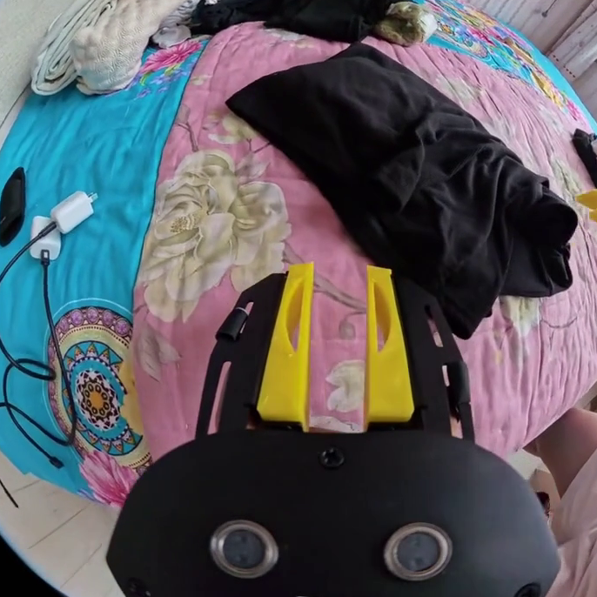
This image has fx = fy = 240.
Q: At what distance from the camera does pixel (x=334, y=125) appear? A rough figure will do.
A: 22 cm
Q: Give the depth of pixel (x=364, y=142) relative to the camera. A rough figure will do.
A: 21 cm
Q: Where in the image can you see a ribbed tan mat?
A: Ribbed tan mat not visible
